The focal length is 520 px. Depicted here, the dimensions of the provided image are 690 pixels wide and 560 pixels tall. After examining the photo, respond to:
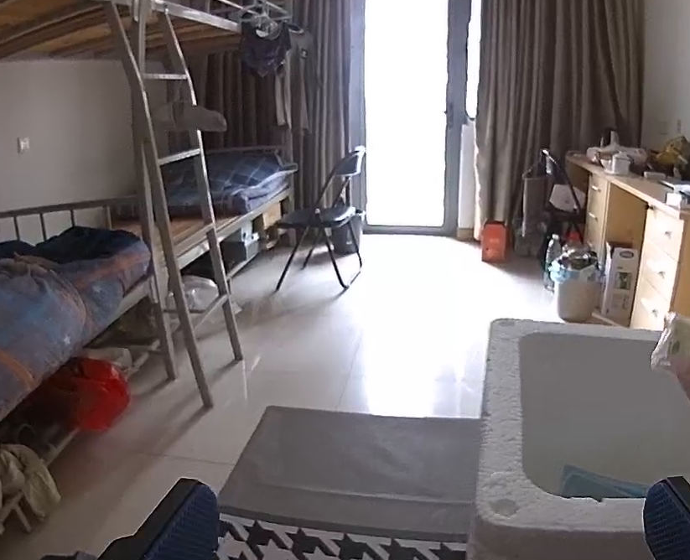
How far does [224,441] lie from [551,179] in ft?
8.17

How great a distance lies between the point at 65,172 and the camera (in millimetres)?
2612

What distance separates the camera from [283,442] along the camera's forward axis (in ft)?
1.53

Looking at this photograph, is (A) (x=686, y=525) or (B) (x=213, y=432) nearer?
(A) (x=686, y=525)

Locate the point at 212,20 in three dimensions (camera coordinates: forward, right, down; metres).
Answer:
(2.189, -0.666, -1.232)

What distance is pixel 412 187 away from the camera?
12.767 feet

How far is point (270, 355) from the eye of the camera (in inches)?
88.26

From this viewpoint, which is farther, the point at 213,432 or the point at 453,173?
the point at 453,173

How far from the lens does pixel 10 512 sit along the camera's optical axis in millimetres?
1251

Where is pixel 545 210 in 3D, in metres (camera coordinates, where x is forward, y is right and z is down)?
(3.085, 1.253, -0.458)

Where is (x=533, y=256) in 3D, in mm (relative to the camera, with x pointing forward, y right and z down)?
(3236, 1230, -170)

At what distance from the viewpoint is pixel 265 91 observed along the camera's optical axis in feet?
11.93

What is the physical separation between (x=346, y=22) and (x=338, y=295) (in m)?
2.02

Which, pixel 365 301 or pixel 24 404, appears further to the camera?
pixel 365 301

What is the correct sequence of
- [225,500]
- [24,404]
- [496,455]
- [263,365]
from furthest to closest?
[263,365], [24,404], [225,500], [496,455]

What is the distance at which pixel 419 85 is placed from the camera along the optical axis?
3.63 meters

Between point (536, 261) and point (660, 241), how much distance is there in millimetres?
1562

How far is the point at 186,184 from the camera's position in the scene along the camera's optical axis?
312.9 centimetres

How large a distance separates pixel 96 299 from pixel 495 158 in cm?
287.3

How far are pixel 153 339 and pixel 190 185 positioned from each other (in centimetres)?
128.6

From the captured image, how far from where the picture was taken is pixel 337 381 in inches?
79.41

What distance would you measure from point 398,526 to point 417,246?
3.37 m

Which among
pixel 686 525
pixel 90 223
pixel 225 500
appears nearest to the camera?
pixel 686 525
